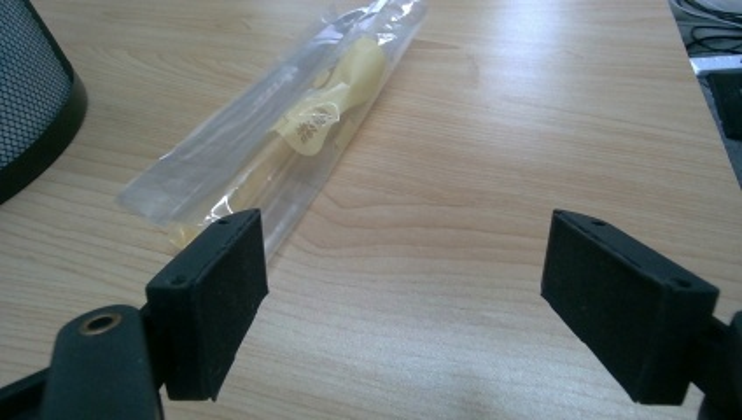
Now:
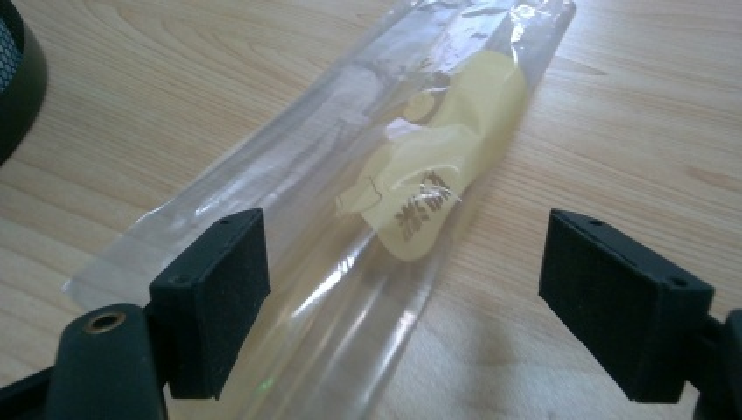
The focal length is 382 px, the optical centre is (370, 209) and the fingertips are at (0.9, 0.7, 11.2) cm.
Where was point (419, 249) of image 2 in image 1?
[313, 148]
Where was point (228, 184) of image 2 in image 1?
[207, 140]
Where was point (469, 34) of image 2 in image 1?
[356, 32]
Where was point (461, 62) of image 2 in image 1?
[347, 48]
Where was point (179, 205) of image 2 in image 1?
[176, 154]
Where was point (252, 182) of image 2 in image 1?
[221, 136]
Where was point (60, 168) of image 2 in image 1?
[102, 144]
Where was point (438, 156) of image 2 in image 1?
[324, 99]
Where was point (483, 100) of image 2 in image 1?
[354, 66]
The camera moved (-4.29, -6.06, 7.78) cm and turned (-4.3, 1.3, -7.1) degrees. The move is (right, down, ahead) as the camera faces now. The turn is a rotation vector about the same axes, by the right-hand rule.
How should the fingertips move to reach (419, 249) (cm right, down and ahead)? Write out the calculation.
Same point in image 1: (313, 148)
Lens distortion: small
Corrected for the turn = (313, 148) rotated by (4.3, -1.3, 7.1) degrees = (313, 111)
Shift in y = 111 - 249 = -138 px
Pixels from centre = 111 - 209 = -98 px
Depth = (focal length × move down - pixels from centre × move ahead) / shift = (382 × (-6.06) - (-98) × 7.78) / (-138) = (-2314.92 - (-762.44)) / (-138) = -1552.48 / (-138) = 11.2 cm
Right of the camera = (x - centre x) × depth / focal length = (419 - 370) × 11.2 / 382 = 1.4 cm
Down from the camera = (y - centre y) × depth / focal length = (249 - 209) × 11.2 / 382 = 1.2 cm
Offset = (right, down, depth) - fingertips = (1.4, 1.2, 11.2) - (0.9, 0.7, 11.2) = (0.5, 0.5, 0.0) cm
Between the fingers? yes
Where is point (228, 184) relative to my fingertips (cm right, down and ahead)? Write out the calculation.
Same point in image 1: (207, 140)
Lens distortion: small
Corrected for the turn = (207, 140) rotated by (4.3, -1.3, 7.1) degrees = (205, 88)
Shift in y = 88 - 184 = -96 px
Pixels from centre = 88 - 209 = -121 px
Depth = (focal length × move down - pixels from centre × move ahead) / shift = (382 × (-6.06) - (-121) × 7.78) / (-96) = (-2314.92 - (-941.38)) / (-96) = -1373.54 / (-96) = 14.3 cm
Right of the camera = (x - centre x) × depth / focal length = (228 - 370) × 14.3 / 382 = -5.3 cm
Down from the camera = (y - centre y) × depth / focal length = (184 - 209) × 14.3 / 382 = -0.9 cm
Offset = (right, down, depth) - fingertips = (-5.3, -0.9, 14.3) - (0.9, 0.7, 11.2) = (-6.2, -1.6, 3.1) cm
Between the fingers? no
